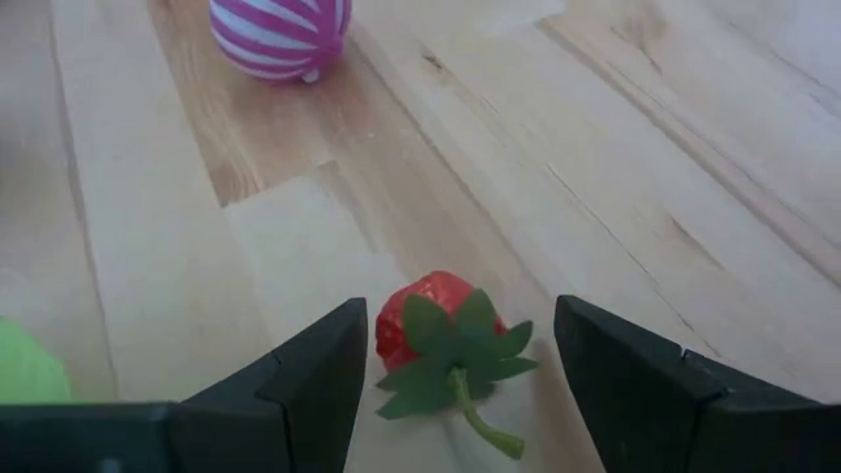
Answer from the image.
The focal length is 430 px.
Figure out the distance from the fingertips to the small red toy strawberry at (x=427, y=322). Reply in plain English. The Euclidean distance from the gripper fingertips to the small red toy strawberry at (x=427, y=322) is 11 millimeters.
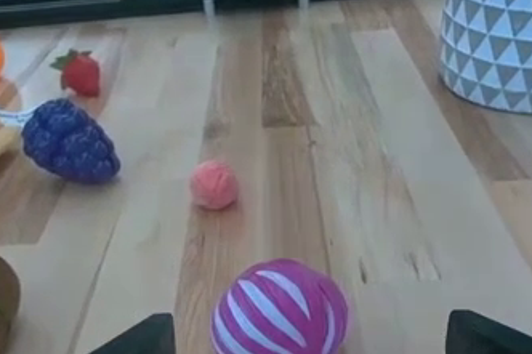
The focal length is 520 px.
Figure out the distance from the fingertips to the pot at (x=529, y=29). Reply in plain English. The Euclidean distance from the gripper fingertips to the pot at (x=529, y=29) is 312 millimeters.
